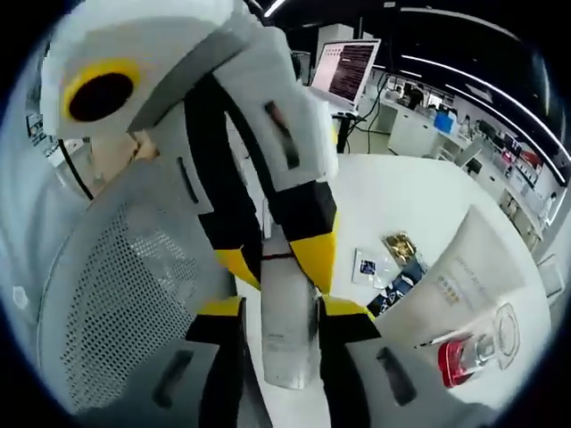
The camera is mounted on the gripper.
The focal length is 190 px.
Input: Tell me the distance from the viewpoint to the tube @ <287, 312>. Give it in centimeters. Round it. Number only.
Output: 8
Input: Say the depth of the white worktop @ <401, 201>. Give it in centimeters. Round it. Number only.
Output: 37
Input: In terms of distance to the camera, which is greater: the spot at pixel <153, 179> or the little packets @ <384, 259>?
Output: little packets @ <384, 259>
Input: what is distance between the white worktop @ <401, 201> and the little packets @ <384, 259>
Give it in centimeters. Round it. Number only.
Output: 19
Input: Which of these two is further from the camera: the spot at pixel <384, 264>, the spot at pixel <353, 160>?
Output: spot at pixel <353, 160>
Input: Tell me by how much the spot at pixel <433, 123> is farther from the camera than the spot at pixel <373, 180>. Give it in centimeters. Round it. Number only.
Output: 148
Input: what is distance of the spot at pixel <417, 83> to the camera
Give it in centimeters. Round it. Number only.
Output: 294
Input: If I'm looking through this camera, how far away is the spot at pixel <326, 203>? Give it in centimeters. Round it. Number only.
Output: 7
